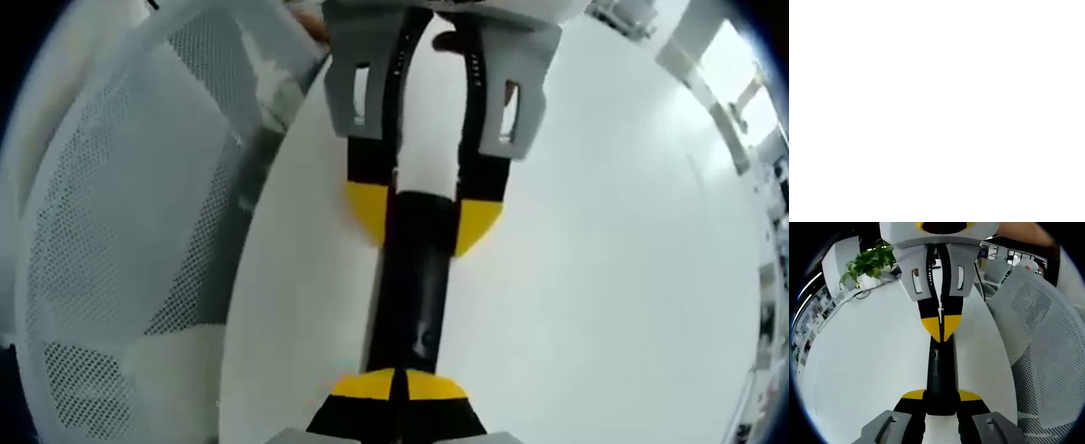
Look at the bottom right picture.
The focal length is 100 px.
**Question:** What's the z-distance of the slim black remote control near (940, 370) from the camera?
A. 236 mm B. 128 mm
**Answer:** B

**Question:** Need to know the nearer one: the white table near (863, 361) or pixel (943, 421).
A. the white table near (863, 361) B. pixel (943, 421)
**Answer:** B

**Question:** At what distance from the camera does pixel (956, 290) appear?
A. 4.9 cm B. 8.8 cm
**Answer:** B

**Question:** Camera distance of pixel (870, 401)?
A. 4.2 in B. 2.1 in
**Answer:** A

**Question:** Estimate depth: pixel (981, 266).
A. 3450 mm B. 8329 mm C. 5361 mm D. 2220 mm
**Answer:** A

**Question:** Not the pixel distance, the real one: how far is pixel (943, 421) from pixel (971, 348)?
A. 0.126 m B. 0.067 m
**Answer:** A

